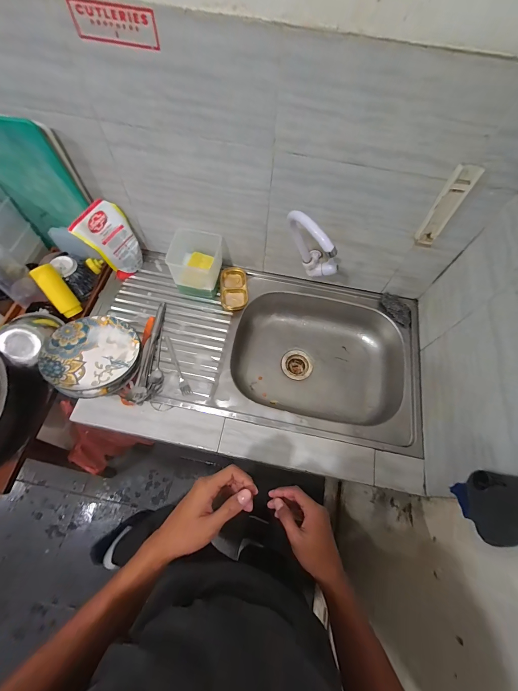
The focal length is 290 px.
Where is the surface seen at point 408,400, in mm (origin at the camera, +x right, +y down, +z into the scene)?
(415, 153, 810)

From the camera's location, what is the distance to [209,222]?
843 mm

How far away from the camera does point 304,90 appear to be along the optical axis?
52.6 cm

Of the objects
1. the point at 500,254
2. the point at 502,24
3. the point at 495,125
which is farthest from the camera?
the point at 500,254

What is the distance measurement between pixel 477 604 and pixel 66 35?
126.1 cm

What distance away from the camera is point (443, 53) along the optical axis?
451 millimetres

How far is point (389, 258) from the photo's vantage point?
81.2 cm

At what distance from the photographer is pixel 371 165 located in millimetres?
602

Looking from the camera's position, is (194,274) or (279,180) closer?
(279,180)

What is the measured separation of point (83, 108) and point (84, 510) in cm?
149.6

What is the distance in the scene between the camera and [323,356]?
1022 mm

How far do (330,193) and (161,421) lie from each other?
0.706 m

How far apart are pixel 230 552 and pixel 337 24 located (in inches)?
63.34

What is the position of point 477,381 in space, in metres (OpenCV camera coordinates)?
(0.453, 0.074, 0.604)

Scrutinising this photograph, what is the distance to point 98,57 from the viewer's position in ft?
1.790

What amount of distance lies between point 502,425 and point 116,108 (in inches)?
39.02

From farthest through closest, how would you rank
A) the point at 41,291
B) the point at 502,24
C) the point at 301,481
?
the point at 301,481, the point at 41,291, the point at 502,24

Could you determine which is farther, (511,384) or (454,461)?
(454,461)

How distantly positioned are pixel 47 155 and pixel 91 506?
1374 mm

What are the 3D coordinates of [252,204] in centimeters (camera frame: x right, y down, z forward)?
(-1.7, -36.9, 76.2)

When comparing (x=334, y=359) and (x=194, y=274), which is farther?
(x=334, y=359)

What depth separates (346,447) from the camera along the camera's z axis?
2.474 feet

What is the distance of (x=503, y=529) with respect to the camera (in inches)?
17.81
